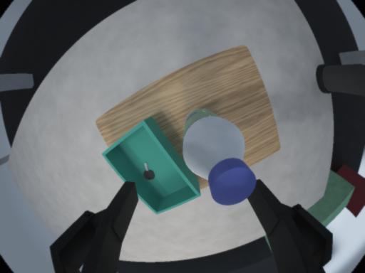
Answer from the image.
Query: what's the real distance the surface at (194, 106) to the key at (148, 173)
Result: 7.1 in.
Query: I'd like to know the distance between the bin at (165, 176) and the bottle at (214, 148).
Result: 9.0 in.
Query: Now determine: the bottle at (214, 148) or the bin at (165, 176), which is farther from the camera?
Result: The bin.
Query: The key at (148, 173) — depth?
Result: 11.7 in.
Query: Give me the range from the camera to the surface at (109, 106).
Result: 10.4 in.
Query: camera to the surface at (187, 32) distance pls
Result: 8.6 in.
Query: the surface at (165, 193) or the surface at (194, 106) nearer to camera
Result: The surface at (194, 106).
